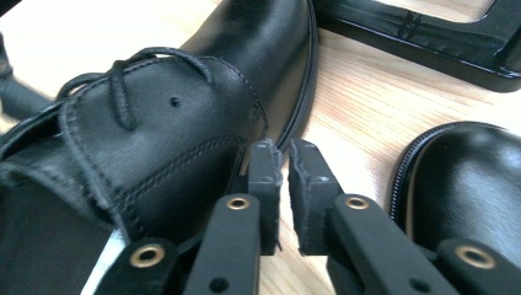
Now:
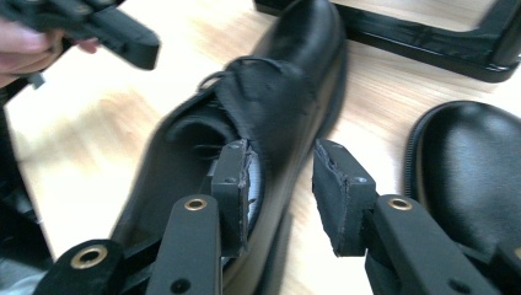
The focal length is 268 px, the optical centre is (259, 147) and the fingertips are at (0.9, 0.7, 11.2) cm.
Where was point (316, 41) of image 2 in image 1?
[272, 29]
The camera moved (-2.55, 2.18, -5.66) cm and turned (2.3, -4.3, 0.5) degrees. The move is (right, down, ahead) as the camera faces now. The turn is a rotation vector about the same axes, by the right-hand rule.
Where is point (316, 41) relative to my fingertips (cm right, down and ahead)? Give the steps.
In image 1: (272, 29)
Lens distortion: small
Without the rotation = (272, 29) rotated by (-2.3, 4.3, -0.5) degrees = (291, 41)
Parallax in x = 291 − 316 = -25 px
Pixels from centre = 291 − 259 = 32 px
Depth = (focal length × move right − pixels from centre × move ahead) ÷ parallax = (268 × (-2.55) − 32 × (-5.66)) ÷ (-25) = (-683.4 − (-181.12)) ÷ (-25) = -502.28 ÷ (-25) = 20.1 cm
Right of the camera = (x − centre x) × depth ÷ focal length = (316 − 259) × 20.1 ÷ 268 = 4.3 cm
Down from the camera = (y − centre y) × depth ÷ focal length = (41 − 147) × 20.1 ÷ 268 = -8.0 cm
From the fingertips = (right, down, depth) − fingertips = (4.3, -8.0, 20.1) − (0.9, 0.7, 11.2) = (3.4, -8.7, 8.9) cm
Between the fingers? no
